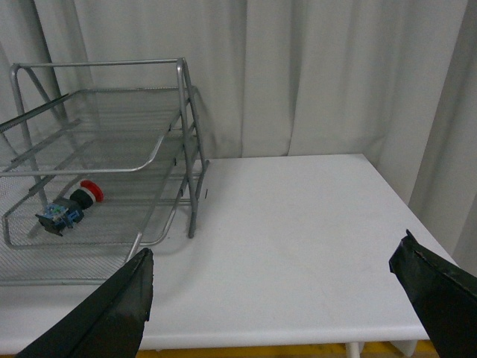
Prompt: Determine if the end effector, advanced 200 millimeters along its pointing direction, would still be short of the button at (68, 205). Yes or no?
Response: yes

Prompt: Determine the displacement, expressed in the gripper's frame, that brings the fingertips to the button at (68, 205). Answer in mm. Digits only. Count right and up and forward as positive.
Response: (-232, -150, 244)

